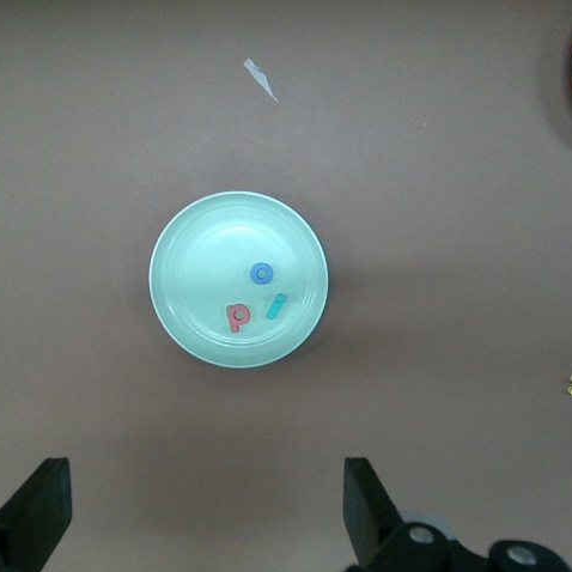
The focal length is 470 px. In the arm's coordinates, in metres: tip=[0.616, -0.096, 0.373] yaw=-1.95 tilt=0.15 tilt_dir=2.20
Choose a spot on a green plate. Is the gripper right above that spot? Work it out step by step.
Green plate: pixel (238, 268)
Where the gripper would land: (255, 277)
Offset right in the image ≈ -0.019 m
Offset up in the image ≈ 0.010 m
Image right, in the arm's axes = (cos(yaw), sin(yaw)) = (cos(-1.95), sin(-1.95)) = (-0.370, -0.929)
Image up, in the arm's axes = (-sin(yaw), cos(yaw)) = (0.929, -0.370)
Move = offset right × image right + offset up × image up = -0.019 × (-0.370, -0.929) + 0.010 × (0.929, -0.370) = (0.016, 0.014) m
Goal = tip + move = (0.616, -0.096) + (0.016, 0.014) = (0.632, -0.082) m
Length of the move = √(0.016² + 0.014²) = 0.021 m
Lined up (within 0.02 m)? 0.021 ≥ 0.02, so no
